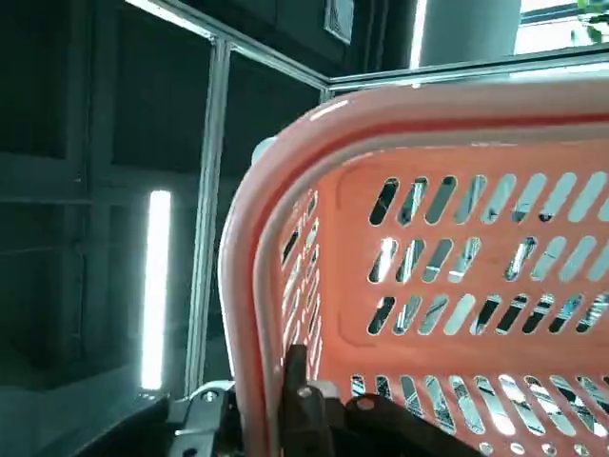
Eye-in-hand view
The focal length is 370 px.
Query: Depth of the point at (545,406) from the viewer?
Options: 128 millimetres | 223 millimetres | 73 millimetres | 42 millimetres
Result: 223 millimetres
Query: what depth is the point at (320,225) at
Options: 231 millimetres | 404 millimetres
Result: 231 millimetres
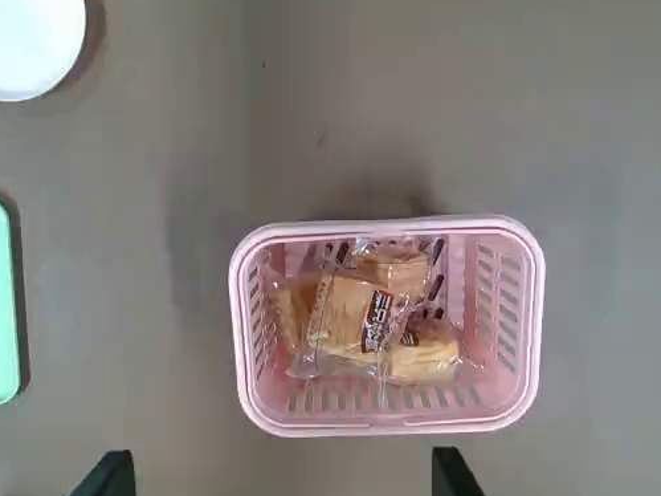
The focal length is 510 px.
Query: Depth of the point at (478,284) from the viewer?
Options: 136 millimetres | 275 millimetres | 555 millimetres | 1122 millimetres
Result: 555 millimetres
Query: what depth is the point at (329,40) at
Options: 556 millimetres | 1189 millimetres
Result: 556 millimetres
